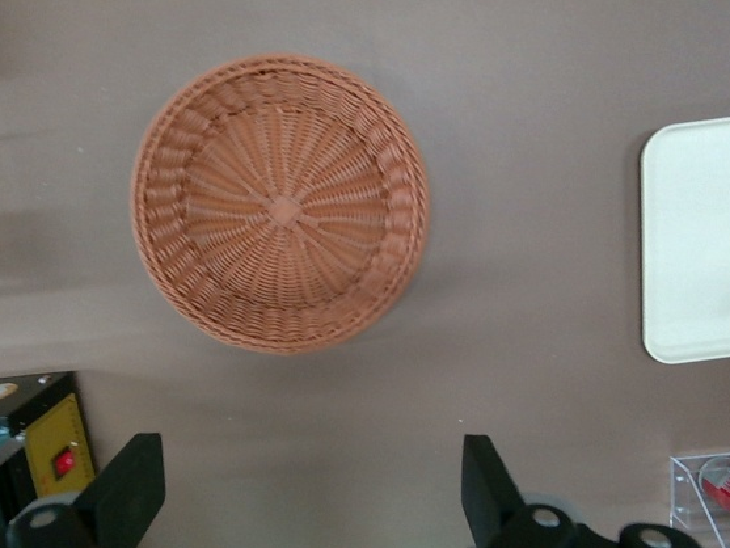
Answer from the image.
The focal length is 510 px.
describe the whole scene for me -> The view looks down on a plain grey surface with an empty round wicker basket left of centre and part of a white tray at the right. A black and yellow device with a red part sits at the lower left, and a clear container with something red in it is at the lower right. Two black gripper fingers reach in from the bottom edge.
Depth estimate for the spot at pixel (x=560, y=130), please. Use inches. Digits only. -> 21.2
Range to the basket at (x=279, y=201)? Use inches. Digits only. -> 21.2
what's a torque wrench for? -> It tightens a bolt or nut to a set torque.
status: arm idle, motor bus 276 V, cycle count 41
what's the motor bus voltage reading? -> 276 V
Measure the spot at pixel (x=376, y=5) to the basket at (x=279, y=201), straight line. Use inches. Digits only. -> 8.6
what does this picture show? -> A round woven basket on a grey surface, seen from above, with a pale tray at the right edge and dark gripper fingers at the bottom.
